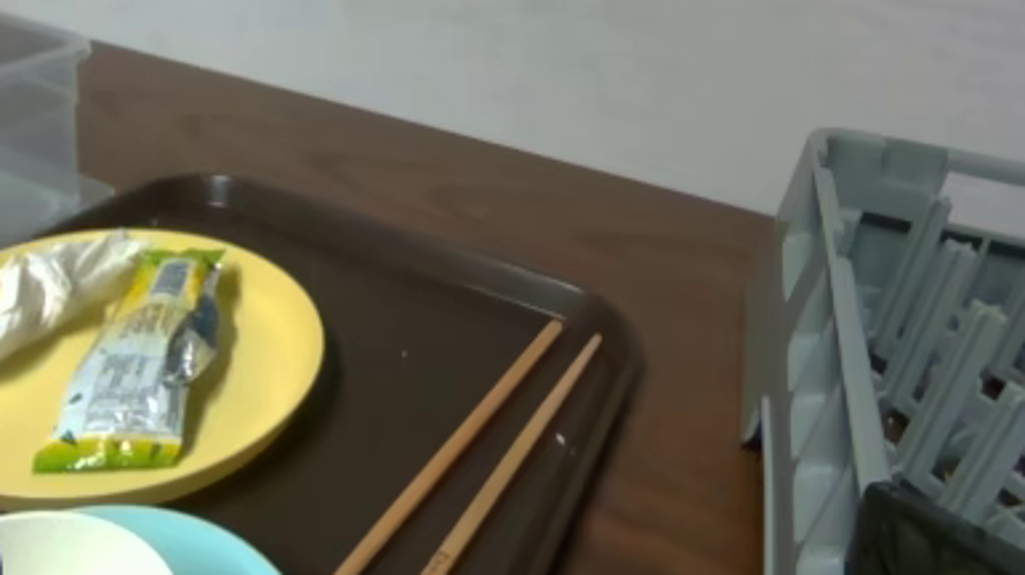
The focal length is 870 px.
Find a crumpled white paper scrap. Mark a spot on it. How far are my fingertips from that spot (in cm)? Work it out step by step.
Where the fingertips would meet: pixel (402, 566), depth ≈ 9.5 cm
Crumpled white paper scrap: pixel (17, 302), depth ≈ 36.4 cm
Forward = object depth − fingertip depth = 36.4 − 9.5 = 26.9 cm
Right of the fingertips ≈ -16.4 cm
Down from the fingertips ≈ -1.2 cm
Straight-line distance = √(forward² + right² + down²) = √(26.9² + (-16.4)² + (-1.2)²) = 31.5 cm
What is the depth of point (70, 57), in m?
0.442
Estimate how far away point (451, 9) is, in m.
0.620
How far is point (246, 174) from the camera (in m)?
0.564
